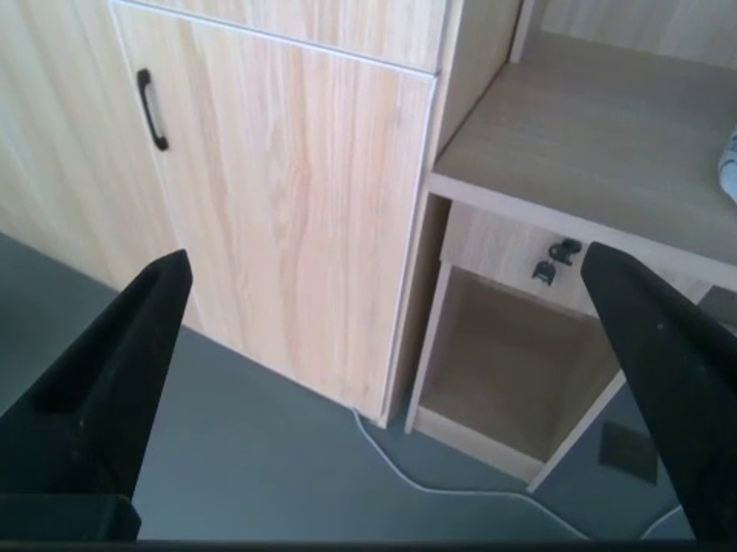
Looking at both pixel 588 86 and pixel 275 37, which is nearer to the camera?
pixel 275 37

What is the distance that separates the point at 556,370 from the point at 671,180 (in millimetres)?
507

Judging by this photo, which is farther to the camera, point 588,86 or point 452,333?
point 452,333

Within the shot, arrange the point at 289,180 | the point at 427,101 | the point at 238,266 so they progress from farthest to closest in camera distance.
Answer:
the point at 238,266
the point at 289,180
the point at 427,101

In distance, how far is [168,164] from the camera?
0.710 metres

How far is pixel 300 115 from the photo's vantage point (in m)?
0.563

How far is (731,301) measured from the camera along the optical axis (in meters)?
0.538

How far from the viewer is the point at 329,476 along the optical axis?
0.915m

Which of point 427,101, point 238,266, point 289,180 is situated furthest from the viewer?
point 238,266

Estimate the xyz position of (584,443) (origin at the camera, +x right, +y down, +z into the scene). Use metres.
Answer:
(0.415, 0.324, 0.993)

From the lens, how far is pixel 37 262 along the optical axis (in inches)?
44.51

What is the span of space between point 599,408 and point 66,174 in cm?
91.6

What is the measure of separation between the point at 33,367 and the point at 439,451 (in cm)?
82.5

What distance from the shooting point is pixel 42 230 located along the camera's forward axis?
3.382 feet

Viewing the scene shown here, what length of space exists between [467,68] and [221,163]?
0.328m

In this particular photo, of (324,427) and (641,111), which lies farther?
(324,427)

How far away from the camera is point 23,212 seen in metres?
1.007

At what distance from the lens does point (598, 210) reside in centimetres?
51.7

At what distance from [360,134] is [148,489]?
73.2cm

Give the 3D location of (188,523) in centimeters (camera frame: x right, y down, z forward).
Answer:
(-30.8, 42.5, 84.1)

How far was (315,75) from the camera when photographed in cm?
52.2

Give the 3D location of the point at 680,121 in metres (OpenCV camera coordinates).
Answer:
(0.373, -0.185, 0.630)

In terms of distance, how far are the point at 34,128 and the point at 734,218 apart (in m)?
0.963
